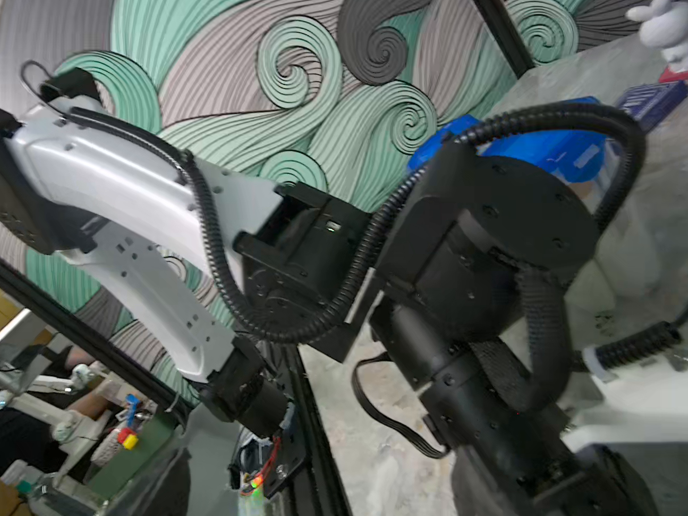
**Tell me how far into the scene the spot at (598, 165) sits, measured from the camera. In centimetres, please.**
25.4 centimetres.

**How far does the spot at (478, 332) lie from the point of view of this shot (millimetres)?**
172 millimetres.

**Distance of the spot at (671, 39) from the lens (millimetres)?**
412 millimetres.

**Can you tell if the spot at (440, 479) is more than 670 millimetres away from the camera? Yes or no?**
No.

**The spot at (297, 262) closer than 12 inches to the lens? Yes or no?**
Yes.

